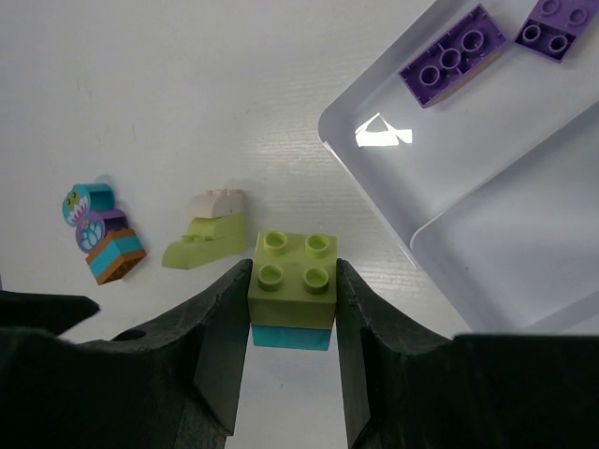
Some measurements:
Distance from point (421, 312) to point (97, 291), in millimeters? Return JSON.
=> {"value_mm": 427}
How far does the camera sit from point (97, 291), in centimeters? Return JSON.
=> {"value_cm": 49.5}
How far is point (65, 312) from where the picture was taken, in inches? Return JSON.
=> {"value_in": 8.6}
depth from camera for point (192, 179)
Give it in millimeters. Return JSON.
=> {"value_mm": 388}
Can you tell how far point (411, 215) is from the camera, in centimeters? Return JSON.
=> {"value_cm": 28.5}
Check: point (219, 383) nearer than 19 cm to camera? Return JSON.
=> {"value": true}
